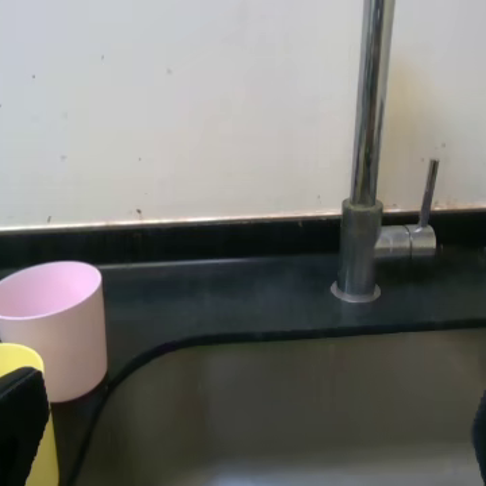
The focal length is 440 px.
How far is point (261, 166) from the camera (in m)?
0.48
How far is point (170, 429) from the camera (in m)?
0.39
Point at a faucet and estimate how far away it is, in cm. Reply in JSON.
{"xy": [371, 242], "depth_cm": 40.0}
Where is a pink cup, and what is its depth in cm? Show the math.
Location: (43, 303)
Edge pixels: (29, 267), (93, 386)
Apparent size = √((93 − 29)² + (386 − 267)²) = 135 px
Actual size ≈ 10.1 cm
Depth = focal length × actual size ÷ apparent size = 440 × 10.1 ÷ 135 = 32.9 cm
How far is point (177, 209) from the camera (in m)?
0.49
